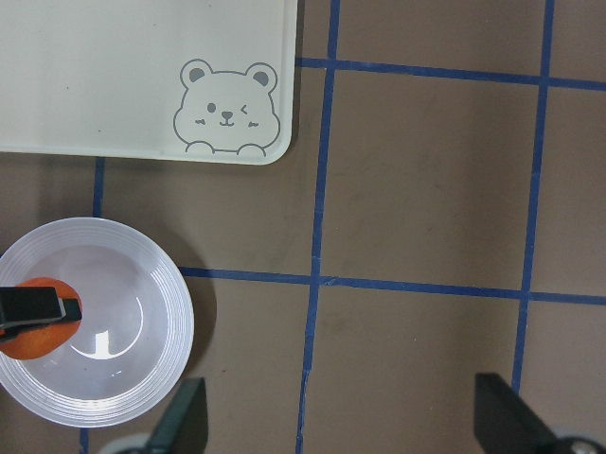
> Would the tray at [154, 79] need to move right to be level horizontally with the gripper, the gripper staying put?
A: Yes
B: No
A
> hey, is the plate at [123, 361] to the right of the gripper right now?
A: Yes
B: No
B
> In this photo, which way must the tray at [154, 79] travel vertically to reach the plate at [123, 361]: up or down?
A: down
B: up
A
